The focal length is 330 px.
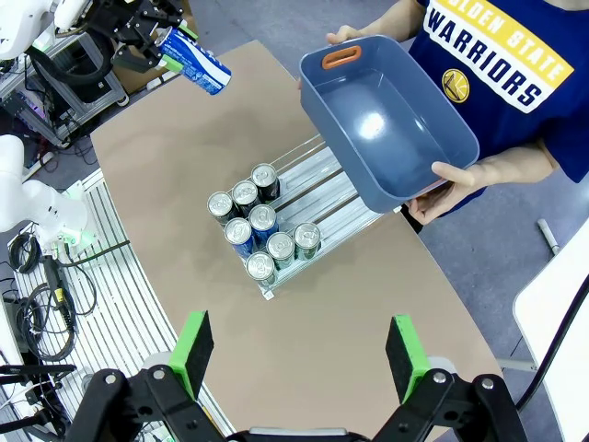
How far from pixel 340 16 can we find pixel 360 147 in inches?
80.96

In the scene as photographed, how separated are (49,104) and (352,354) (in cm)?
227.0

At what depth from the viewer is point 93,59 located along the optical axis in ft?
4.626

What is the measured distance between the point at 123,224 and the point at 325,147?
0.549 m

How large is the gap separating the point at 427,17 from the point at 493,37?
5.17 inches

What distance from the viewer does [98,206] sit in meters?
0.931

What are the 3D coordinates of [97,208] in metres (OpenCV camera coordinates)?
(-0.625, -0.066, 0.929)

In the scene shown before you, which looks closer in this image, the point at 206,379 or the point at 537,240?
the point at 206,379

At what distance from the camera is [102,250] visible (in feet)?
2.929

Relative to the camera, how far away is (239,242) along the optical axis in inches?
23.94

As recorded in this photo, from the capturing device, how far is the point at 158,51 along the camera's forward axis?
39.1 centimetres

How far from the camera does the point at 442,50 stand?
1.551ft

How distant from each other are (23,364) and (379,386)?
1038mm

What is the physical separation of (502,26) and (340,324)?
25.53 inches

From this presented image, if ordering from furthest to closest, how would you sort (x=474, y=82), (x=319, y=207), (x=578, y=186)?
(x=578, y=186), (x=319, y=207), (x=474, y=82)

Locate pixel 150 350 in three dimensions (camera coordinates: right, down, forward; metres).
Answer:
(-0.395, 0.334, 0.817)

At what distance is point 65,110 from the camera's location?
164.8 centimetres

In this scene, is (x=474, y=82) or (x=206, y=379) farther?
(x=206, y=379)

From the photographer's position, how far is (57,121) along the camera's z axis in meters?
1.663

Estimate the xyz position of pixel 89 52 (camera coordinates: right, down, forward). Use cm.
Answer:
(-109.2, -95.0, 135.7)

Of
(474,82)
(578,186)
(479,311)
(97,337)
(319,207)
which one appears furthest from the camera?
(578,186)

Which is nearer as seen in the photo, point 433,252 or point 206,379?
point 206,379

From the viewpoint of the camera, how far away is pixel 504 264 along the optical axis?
1.626 m
